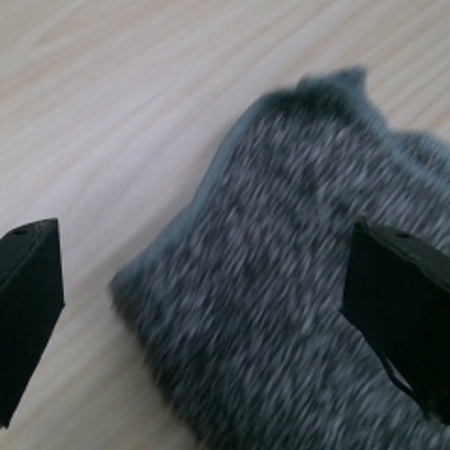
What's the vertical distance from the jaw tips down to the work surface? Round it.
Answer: about 0.04 metres
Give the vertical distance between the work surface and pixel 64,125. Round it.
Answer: about 0.00 metres
